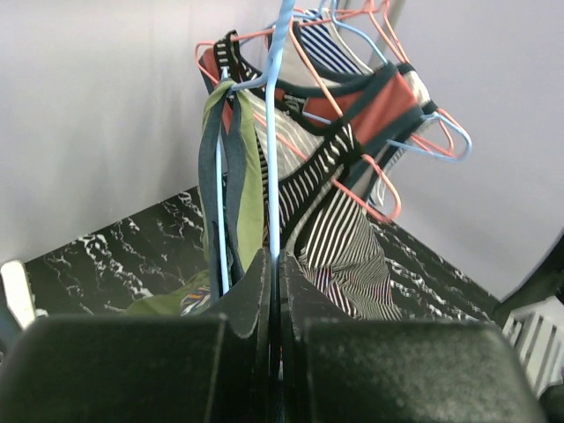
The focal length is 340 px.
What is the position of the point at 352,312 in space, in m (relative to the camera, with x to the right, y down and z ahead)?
(0.114, 0.160, 0.562)

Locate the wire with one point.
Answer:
(272, 134)

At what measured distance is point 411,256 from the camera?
0.814m

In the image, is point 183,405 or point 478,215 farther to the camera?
point 478,215

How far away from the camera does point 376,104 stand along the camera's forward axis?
40.0cm

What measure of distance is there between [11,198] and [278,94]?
0.428 m

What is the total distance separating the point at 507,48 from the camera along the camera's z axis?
0.606 metres

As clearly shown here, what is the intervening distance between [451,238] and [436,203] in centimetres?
9.5

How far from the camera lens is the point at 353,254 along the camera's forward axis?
1.707 feet

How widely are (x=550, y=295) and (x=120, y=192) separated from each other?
2.266ft

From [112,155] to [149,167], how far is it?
0.090 m

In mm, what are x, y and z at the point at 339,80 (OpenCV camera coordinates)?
(82, -195, 498)

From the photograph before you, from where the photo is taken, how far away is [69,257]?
0.625 m

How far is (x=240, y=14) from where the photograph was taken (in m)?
0.603

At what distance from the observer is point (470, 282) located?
79.7cm

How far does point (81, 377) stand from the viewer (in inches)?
1.20

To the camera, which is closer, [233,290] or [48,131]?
[233,290]

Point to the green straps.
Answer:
[248,176]

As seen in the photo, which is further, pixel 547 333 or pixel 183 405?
pixel 547 333
